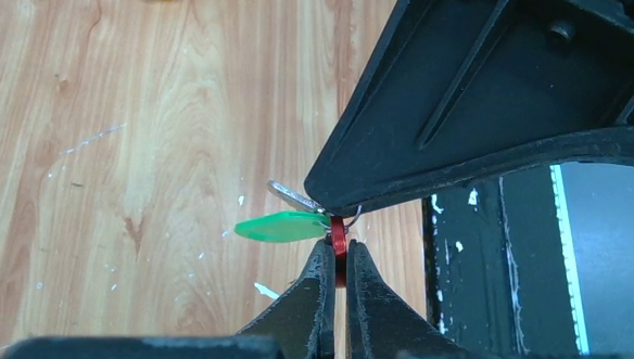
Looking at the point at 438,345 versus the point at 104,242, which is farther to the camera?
the point at 104,242

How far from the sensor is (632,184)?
41.8 centimetres

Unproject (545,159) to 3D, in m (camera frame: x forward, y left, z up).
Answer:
(0.114, -0.057, 0.005)

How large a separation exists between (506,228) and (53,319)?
32.4cm

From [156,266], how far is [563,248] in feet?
1.039

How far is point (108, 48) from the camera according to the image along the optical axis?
0.344 m

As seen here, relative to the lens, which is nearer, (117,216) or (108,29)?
(117,216)

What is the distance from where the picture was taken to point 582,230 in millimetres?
388

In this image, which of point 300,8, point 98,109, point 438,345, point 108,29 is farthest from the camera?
point 300,8

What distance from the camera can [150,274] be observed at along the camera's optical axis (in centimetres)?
30.0

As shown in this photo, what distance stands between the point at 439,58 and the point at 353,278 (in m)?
0.064

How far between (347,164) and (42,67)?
0.281 m

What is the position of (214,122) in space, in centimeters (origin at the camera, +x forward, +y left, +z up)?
(34.4, 7.3, 4.1)

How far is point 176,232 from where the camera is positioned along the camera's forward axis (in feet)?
1.025

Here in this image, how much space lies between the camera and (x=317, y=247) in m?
0.140

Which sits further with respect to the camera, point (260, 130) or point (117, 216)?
point (260, 130)

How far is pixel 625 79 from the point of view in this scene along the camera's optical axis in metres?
0.109

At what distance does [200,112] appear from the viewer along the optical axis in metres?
0.344

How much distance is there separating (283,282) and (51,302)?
0.139 meters

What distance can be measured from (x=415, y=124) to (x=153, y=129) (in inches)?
9.70

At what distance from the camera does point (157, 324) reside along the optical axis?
29.2 centimetres

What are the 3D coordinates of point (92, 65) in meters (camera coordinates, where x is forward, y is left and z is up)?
(0.337, 0.155, 0.079)

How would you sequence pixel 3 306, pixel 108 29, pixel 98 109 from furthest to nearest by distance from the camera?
pixel 108 29 → pixel 98 109 → pixel 3 306
